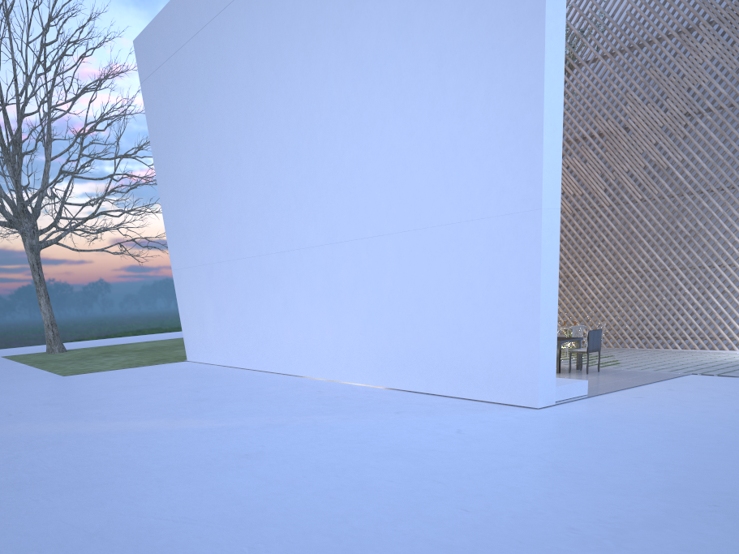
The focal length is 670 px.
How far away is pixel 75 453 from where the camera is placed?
4.71 m

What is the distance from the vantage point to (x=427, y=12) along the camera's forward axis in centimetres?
612

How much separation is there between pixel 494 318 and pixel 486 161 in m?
1.10

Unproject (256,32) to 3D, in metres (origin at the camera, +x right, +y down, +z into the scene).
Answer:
(-1.15, -2.31, 8.38)

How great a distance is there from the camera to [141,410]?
6.48 metres

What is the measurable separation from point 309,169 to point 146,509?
498 cm

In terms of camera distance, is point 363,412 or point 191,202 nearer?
point 363,412

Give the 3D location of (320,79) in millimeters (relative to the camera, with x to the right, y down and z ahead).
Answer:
(-445, -1697, 7416)

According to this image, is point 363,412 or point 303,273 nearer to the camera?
point 363,412

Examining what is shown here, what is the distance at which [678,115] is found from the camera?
8.51 metres

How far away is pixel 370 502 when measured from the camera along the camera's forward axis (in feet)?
10.1

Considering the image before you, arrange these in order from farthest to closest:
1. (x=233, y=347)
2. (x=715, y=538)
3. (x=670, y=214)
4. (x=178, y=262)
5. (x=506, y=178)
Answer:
(x=178, y=262) > (x=233, y=347) > (x=670, y=214) > (x=506, y=178) > (x=715, y=538)

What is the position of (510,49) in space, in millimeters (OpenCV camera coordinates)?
(957, -1414, 5409)

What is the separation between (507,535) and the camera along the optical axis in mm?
2514

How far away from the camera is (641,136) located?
8848mm

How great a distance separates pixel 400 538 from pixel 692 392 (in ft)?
12.4

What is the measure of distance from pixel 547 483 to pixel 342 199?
4512 mm

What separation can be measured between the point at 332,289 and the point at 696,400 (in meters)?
3.82

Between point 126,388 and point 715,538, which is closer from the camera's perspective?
point 715,538

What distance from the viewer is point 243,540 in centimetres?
267

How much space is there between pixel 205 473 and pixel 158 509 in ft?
2.22

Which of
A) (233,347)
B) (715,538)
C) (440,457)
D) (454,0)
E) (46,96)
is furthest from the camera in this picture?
(46,96)

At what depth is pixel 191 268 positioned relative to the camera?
423 inches
